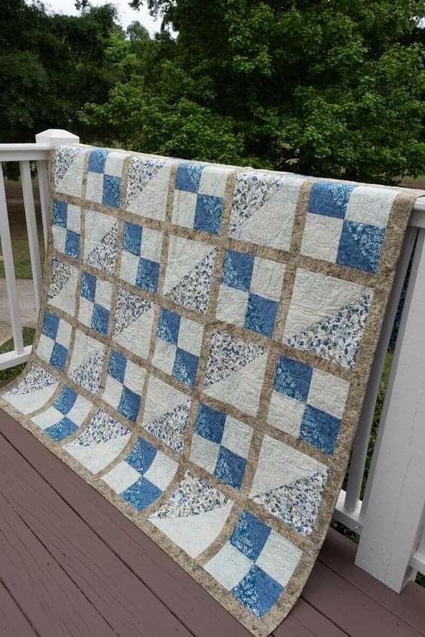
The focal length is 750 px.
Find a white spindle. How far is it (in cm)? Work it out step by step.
Position in the image: (375, 381)
Edges: (346, 512), (411, 227)
Apparent size = √((411 - 346)² + (512 - 227)²) = 292 px
True size ≈ 74.1 cm
Depth = focal length · true size / apparent size = 750 · 74.1 / 292 = 190.3 cm
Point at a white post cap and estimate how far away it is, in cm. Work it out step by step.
Position in the image: (56, 137)
Edges: (35, 136), (79, 138)
Apparent size = √((79 - 35)² + (138 - 136)²) = 44 px
True size ≈ 15.9 cm
Depth = focal length · true size / apparent size = 750 · 15.9 / 44 = 271.0 cm
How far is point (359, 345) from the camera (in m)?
1.794
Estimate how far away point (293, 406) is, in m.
1.934
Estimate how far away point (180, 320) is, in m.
2.221
